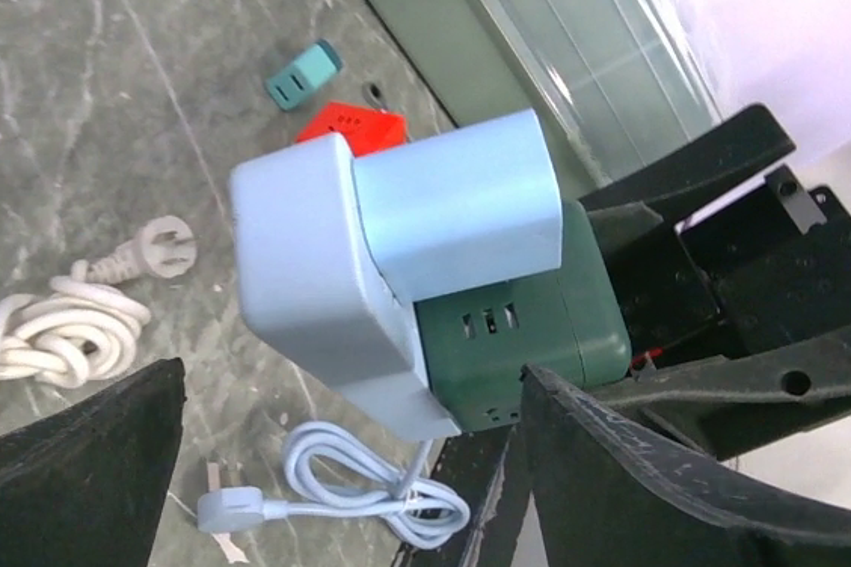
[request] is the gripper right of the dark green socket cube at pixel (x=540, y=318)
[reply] No
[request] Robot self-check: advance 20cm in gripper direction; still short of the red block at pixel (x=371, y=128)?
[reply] Yes
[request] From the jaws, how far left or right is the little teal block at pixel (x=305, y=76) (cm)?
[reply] Left 4.8cm
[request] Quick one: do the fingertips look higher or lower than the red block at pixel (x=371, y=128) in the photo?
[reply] Lower
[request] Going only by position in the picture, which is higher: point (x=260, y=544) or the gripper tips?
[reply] The gripper tips
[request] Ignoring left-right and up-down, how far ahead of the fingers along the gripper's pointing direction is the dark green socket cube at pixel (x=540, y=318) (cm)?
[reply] 3.1cm
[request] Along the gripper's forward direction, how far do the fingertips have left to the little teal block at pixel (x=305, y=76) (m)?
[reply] 0.337m
